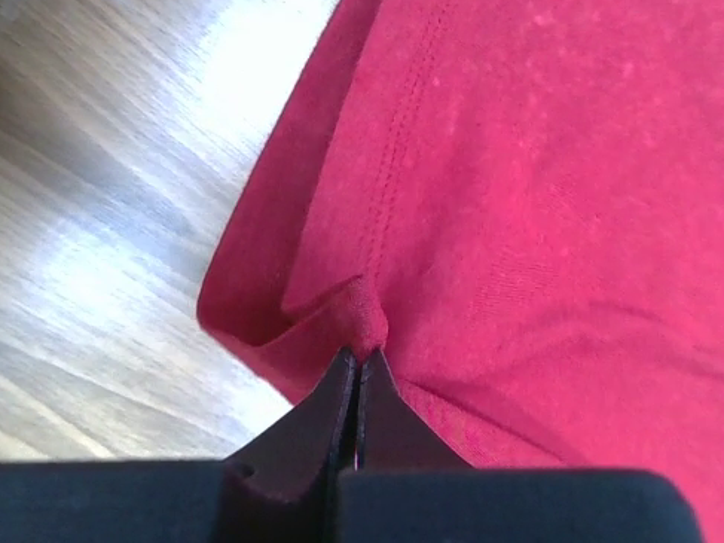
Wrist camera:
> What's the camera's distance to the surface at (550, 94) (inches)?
8.2 in
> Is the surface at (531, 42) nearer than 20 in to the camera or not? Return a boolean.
true
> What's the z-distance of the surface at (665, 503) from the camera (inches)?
1.2 in
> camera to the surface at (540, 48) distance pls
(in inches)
8.1 in
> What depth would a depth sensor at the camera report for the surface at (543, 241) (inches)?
8.4 in
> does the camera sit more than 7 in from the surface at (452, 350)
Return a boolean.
true
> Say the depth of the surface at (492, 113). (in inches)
8.1 in
